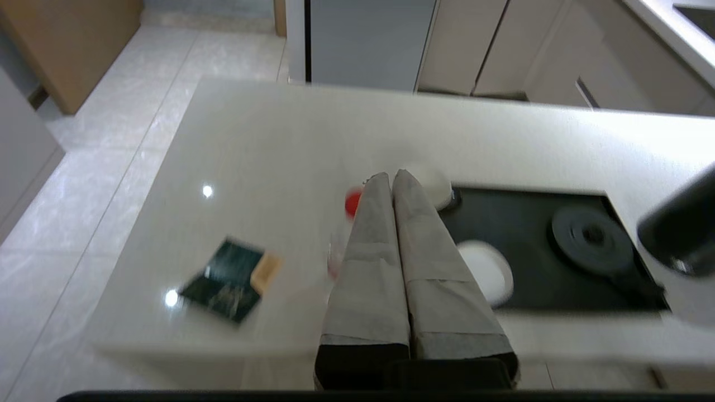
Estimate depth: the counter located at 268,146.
71.6 centimeters

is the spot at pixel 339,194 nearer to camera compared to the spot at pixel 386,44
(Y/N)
Y

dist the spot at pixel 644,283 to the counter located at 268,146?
69.9 centimeters

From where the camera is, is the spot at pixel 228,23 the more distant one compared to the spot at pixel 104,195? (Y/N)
Y

